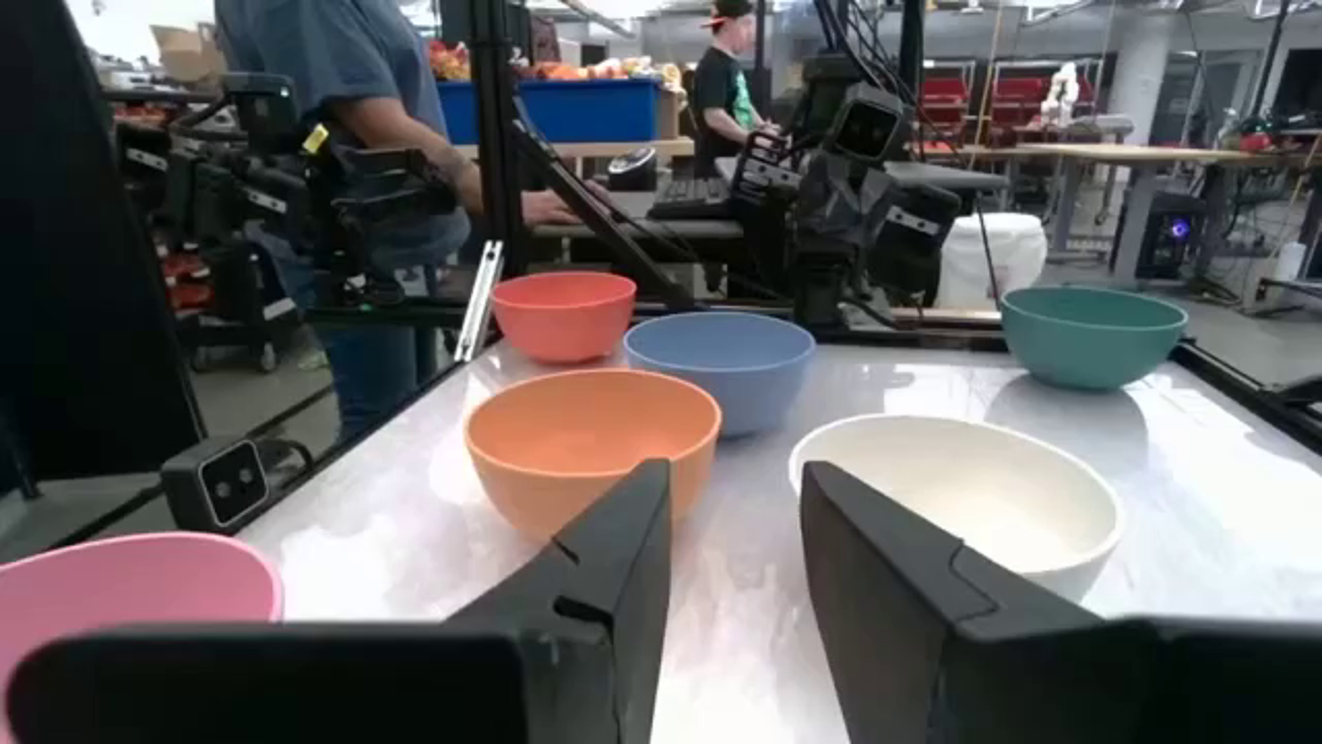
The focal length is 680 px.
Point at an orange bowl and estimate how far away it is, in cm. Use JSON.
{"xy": [571, 426], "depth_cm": 47.8}
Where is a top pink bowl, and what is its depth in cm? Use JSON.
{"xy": [176, 577], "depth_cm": 28.6}
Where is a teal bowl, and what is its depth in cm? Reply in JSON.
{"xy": [1089, 337], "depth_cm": 59.8}
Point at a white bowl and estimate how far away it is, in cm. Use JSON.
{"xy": [1006, 492], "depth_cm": 36.6}
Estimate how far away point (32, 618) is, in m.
0.268
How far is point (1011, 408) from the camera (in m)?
0.608
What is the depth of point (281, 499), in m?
0.463
